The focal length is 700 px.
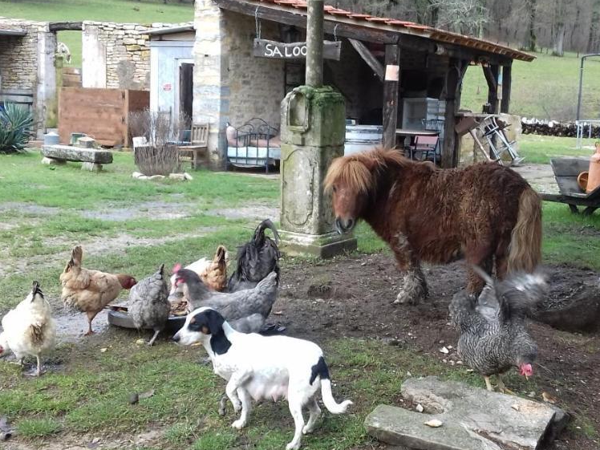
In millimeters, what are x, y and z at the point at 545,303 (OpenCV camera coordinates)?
(2073, 665, 5767)

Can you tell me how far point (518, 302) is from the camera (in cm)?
448

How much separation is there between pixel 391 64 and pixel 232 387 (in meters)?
12.6

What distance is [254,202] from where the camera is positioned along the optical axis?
12638mm

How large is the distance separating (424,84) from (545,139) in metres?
11.1

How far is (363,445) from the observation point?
3.80m

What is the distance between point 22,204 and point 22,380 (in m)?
7.46

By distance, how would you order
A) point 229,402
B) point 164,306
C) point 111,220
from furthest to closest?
point 111,220 > point 164,306 > point 229,402

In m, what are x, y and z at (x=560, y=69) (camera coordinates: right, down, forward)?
(16.58, -9.92, 43.66)

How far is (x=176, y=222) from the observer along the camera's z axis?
1040cm

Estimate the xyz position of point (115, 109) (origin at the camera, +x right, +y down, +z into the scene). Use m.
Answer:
(-5.53, -3.46, 21.42)

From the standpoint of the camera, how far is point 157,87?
2040 centimetres

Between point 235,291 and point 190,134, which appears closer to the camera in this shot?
point 235,291

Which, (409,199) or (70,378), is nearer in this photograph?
(70,378)

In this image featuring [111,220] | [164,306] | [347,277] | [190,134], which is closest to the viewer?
[164,306]

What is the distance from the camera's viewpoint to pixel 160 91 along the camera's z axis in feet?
66.9

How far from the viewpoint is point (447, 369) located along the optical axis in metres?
4.88

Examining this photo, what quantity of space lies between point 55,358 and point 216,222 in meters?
5.36

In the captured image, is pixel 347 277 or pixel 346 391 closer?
pixel 346 391

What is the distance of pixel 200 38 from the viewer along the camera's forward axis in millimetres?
17586

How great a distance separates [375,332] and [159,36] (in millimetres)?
16636

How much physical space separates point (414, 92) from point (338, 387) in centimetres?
1719

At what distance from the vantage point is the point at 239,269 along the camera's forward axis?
5850 millimetres
